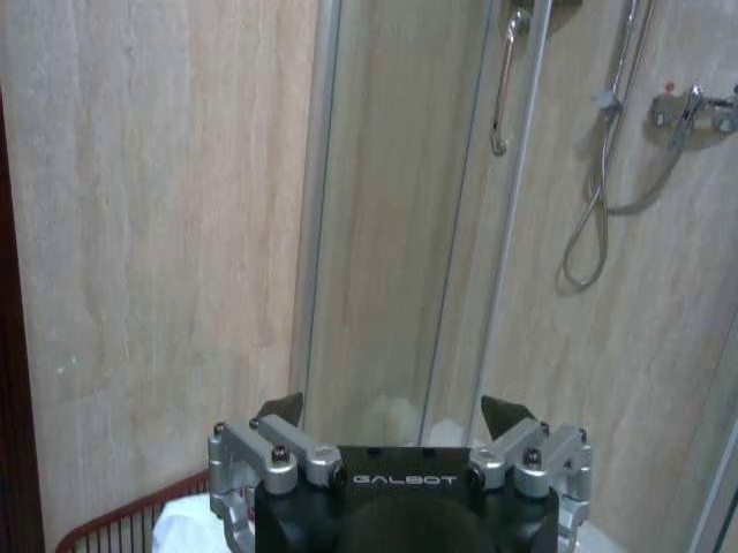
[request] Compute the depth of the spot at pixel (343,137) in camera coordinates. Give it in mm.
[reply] approx. 842 millimetres
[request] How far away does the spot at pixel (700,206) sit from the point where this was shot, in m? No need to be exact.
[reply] approx. 1.07 metres
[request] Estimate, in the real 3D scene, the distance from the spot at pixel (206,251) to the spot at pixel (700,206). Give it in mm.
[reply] approx. 1311 millimetres
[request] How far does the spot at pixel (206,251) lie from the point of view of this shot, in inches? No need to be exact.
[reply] approx. 31 inches
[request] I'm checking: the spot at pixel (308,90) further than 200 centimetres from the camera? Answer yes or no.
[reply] no
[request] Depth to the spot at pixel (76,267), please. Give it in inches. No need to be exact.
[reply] approx. 25 inches
